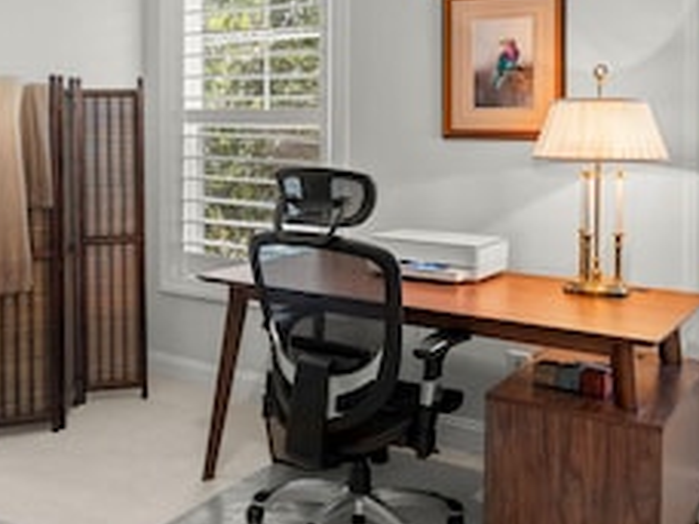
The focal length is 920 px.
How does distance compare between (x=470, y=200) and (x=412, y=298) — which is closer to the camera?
(x=412, y=298)

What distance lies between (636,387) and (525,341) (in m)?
0.34

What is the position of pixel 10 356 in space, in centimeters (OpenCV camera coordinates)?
(-143, 39, 385)

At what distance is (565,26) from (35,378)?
2.59 meters

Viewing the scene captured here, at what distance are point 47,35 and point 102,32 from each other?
13.6 inches

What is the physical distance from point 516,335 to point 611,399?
31 centimetres

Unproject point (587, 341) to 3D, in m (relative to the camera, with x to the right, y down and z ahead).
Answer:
(0.65, 0.20, 2.72)

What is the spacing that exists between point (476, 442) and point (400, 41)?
5.39 ft

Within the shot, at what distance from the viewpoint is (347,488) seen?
3184mm

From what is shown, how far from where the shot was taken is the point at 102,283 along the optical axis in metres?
4.25

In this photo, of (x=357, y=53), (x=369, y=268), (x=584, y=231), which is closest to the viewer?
(x=369, y=268)

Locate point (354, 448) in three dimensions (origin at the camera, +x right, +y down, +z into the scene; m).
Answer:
(0.00, 0.53, 2.83)

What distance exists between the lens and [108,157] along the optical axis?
164 inches

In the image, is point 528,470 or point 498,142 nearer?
point 528,470

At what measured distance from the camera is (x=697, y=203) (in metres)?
3.31

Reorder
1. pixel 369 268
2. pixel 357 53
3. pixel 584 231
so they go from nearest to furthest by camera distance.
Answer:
pixel 369 268 → pixel 584 231 → pixel 357 53

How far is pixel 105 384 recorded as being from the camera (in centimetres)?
435

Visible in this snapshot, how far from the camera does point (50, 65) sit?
13.2 feet

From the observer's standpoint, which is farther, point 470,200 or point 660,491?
point 470,200

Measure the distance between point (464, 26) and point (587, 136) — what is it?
86 cm

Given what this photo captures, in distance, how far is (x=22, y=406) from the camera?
3904 millimetres

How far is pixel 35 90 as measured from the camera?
3830 mm

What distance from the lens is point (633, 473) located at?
8.88 ft
